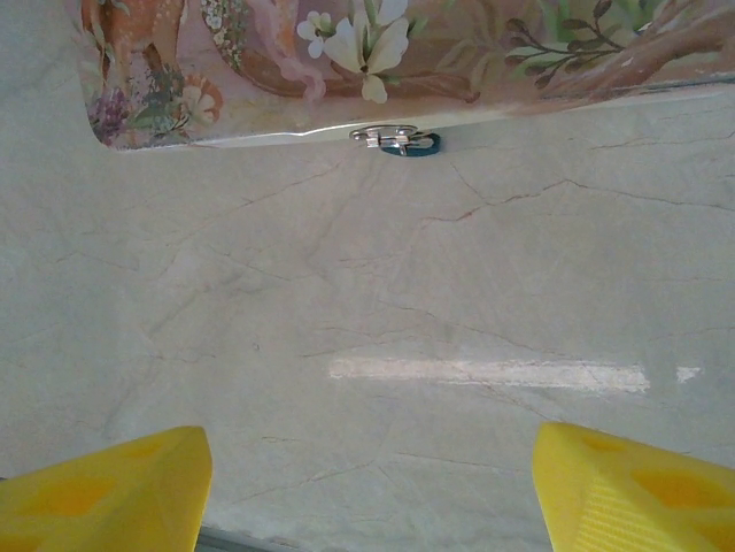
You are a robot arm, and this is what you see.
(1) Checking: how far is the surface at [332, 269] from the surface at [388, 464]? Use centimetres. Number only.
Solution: 12.7
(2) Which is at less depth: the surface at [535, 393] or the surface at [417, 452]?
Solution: surface at [535, 393]
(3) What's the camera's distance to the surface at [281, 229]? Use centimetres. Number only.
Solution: 26.4
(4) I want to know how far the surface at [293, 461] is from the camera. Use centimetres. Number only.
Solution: 31.2
